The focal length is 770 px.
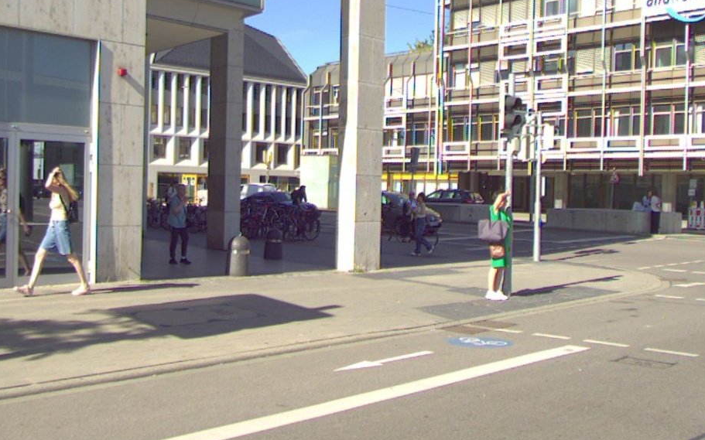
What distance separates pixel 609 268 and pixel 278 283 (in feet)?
28.3

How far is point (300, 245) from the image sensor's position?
71.2 ft

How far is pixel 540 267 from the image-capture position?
17.1 m

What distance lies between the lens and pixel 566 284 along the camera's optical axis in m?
14.4

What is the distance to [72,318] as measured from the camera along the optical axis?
8.45m

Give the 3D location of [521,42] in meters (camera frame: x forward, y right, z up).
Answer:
(56.41, 11.85, 12.19)

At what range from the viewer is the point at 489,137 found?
5718 cm

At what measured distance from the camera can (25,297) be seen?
945 cm

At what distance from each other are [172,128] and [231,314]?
224 ft

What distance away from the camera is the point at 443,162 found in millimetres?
59609

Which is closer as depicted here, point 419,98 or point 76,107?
point 76,107

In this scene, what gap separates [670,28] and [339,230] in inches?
1604

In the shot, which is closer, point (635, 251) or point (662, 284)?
point (662, 284)

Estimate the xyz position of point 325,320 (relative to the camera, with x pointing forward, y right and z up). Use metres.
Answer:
(9.52, -0.35, -1.19)

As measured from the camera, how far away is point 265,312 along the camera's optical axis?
9818 millimetres

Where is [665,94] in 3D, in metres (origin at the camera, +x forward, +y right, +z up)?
(49.90, 19.04, 7.48)

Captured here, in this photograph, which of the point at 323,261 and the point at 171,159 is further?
the point at 171,159

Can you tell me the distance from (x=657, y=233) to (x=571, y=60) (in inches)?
1178

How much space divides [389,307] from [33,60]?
6.06m

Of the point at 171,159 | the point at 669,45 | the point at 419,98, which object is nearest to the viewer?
the point at 669,45

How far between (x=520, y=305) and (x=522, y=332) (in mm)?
2288

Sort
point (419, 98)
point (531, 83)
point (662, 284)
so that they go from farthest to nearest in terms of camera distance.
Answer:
1. point (419, 98)
2. point (531, 83)
3. point (662, 284)

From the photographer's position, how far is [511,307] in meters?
11.5
